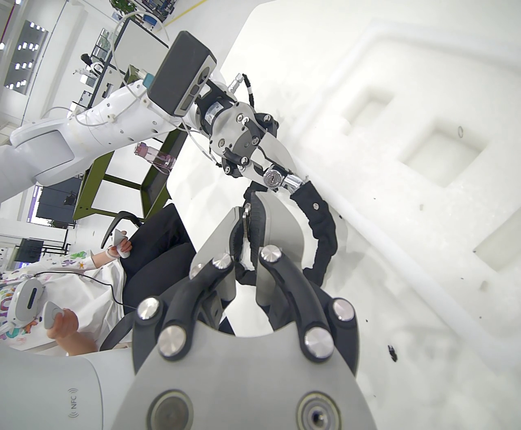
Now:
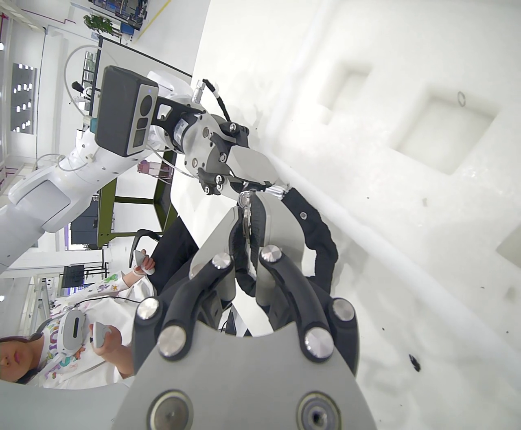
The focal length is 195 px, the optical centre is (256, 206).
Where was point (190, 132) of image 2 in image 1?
[224, 115]
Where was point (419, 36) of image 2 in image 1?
[434, 81]
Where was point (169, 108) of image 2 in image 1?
[208, 89]
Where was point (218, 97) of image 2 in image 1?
[250, 94]
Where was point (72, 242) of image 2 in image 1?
[37, 214]
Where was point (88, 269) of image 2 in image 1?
[46, 247]
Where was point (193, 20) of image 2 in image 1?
[218, 27]
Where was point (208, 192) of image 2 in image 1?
[228, 172]
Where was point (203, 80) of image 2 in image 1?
[243, 74]
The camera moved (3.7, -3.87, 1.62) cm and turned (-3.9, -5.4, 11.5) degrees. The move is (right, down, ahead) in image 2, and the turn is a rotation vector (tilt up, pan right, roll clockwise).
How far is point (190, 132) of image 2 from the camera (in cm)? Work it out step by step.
Same point in image 1: (224, 115)
Lens distortion: small
Corrected for the turn = (224, 115) rotated by (3.9, 5.4, -11.5) degrees = (223, 107)
Shift in x = 223 - 190 = 33 px
Pixels from centre = 223 - 256 = -33 px
Depth = (focal length * move right - pixels from centre * move ahead) / shift = (195 * 3.7 - (-33) * 1.62) / 33 = (721.5 - (-53.46)) / 33 = 774.96 / 33 = 23.5 cm
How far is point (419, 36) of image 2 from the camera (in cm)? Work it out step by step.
Same point in image 1: (434, 81)
Lens distortion: too large to triangulate
Depth: about 13.4 cm
